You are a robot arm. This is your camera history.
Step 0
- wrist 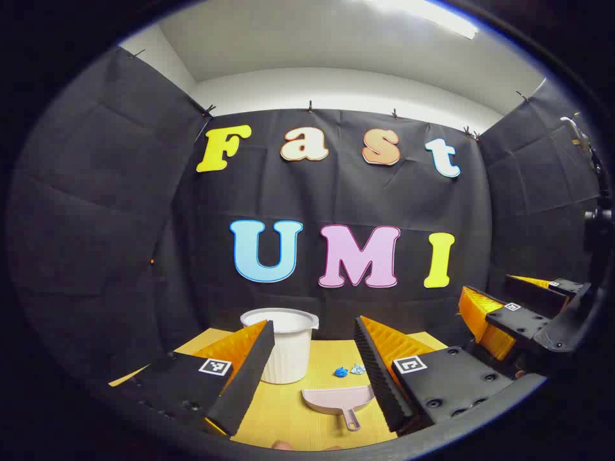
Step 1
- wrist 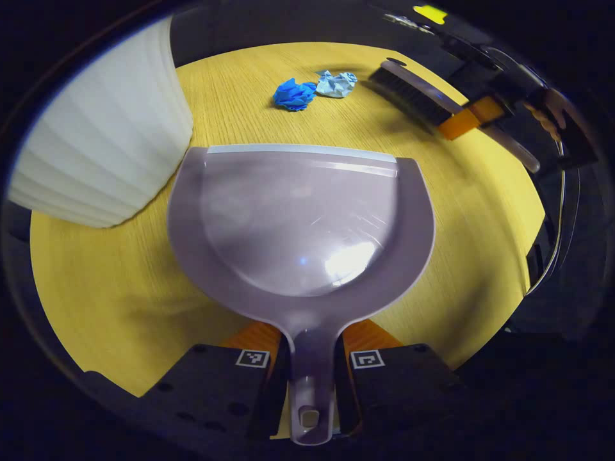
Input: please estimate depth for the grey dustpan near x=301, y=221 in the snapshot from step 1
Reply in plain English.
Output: I'd say 16.1 cm.
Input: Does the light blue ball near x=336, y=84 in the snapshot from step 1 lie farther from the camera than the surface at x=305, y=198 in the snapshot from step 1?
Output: Yes.
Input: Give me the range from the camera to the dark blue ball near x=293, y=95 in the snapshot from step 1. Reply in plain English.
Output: It's roughly 18.2 cm from the lens.
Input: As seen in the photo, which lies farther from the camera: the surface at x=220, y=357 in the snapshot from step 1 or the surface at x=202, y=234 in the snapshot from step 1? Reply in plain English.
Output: The surface at x=202, y=234 in the snapshot from step 1 lies farther out.
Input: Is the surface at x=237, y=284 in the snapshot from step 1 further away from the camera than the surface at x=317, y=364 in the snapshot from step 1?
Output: Yes.
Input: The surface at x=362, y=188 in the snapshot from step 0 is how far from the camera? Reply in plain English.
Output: Depth: 86.8 cm.
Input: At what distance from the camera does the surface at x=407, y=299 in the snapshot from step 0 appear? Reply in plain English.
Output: Its depth is about 79.5 cm.
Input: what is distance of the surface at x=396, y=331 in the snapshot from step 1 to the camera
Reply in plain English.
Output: 17.6 cm or so.
